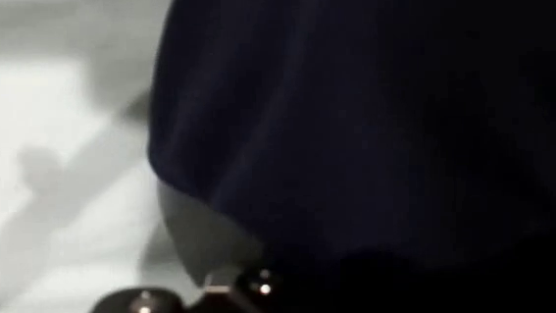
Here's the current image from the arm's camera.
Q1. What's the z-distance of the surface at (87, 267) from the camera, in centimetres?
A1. 17.5 centimetres.

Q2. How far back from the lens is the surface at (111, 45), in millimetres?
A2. About 184 millimetres from the camera.

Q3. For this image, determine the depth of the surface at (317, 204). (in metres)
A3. About 0.136 metres.

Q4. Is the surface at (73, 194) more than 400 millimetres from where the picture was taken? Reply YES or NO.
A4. NO

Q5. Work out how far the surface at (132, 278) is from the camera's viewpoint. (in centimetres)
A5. The surface at (132, 278) sits about 17.4 centimetres away.

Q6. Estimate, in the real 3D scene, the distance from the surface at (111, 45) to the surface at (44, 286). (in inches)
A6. Straight line: 2.4 inches.

